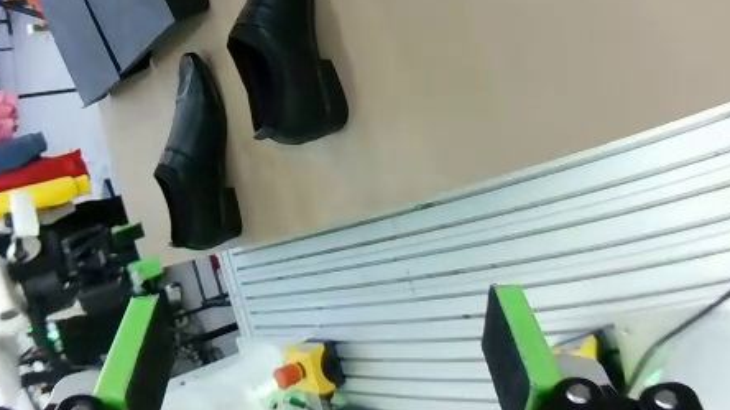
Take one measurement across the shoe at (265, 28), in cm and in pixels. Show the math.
Physical span ≈ 9.3 cm
Edge pixels: (229, 39), (313, 16)
Span in the image = √((313 - 229)² + (39 - 16)²) = 87 px
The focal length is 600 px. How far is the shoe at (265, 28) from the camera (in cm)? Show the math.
Distance from the camera = focal length · physical span / span in the image = 600 · 9.3 / 87 = 64.1 cm
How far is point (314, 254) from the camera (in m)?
0.953
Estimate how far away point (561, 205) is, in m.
0.600
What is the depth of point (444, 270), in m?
0.744
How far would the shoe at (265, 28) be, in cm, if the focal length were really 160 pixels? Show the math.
Distance from the camera = focal length · physical span / span in the image = 160 · 9.3 / 87 = 17.1 cm
